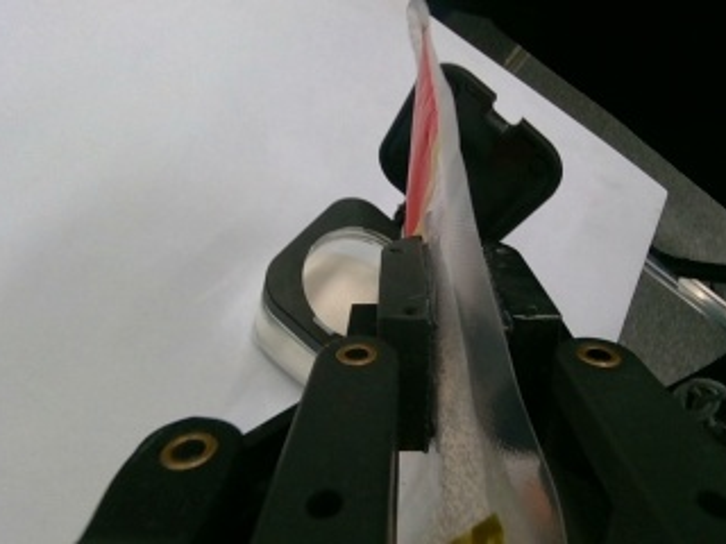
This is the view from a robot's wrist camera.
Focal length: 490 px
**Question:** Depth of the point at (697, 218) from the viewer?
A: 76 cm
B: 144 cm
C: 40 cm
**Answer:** B: 144 cm

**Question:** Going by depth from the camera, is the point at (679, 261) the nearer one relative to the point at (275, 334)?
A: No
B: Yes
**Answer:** A: No

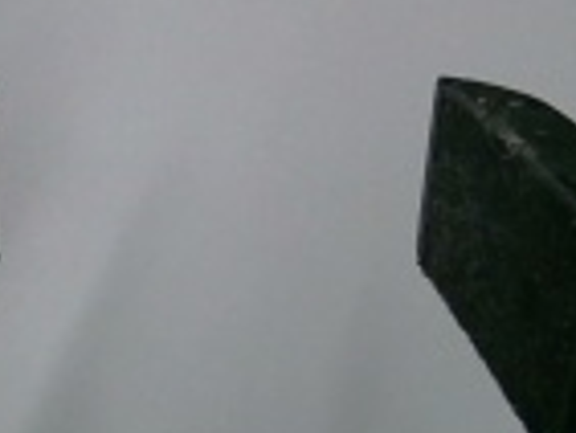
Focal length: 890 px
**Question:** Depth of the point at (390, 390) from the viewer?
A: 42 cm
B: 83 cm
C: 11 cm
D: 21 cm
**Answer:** D: 21 cm

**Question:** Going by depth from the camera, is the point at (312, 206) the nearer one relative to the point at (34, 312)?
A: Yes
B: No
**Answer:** B: No

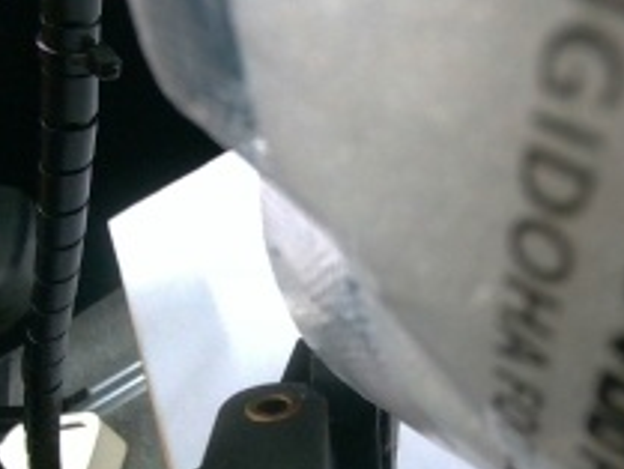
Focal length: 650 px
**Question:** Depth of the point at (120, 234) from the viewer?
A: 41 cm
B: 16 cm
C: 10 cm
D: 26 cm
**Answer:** A: 41 cm

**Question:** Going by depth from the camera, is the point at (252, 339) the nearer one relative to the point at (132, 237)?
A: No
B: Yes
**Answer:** B: Yes

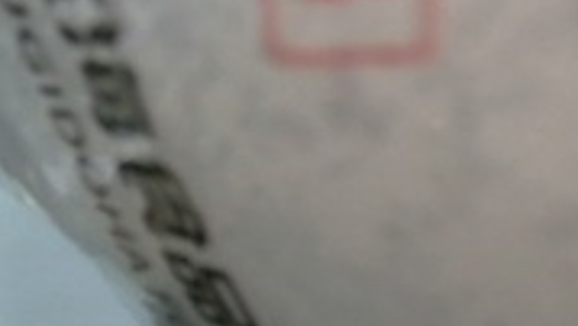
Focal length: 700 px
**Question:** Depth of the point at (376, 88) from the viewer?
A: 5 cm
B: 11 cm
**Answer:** A: 5 cm

